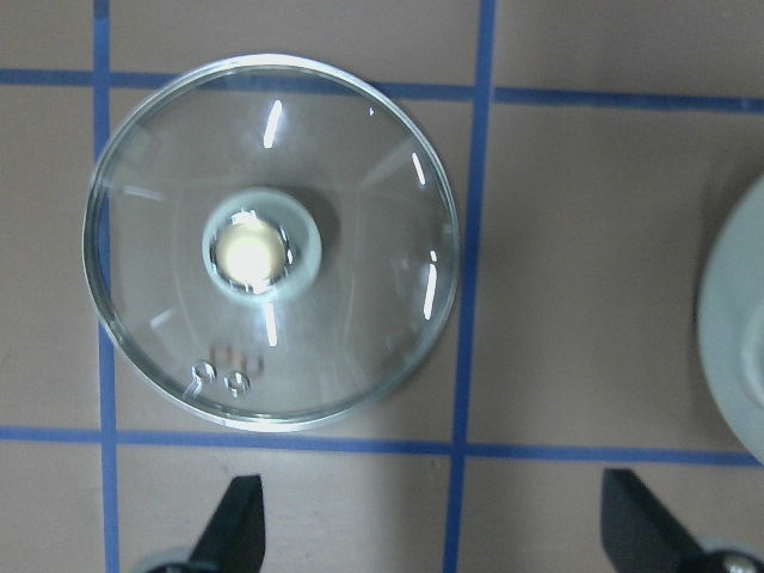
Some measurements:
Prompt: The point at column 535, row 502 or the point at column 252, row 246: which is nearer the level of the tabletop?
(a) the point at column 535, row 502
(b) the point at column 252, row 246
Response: a

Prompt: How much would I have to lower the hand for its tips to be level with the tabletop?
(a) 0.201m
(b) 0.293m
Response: a

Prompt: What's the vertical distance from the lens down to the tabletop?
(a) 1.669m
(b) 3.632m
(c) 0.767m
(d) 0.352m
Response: d

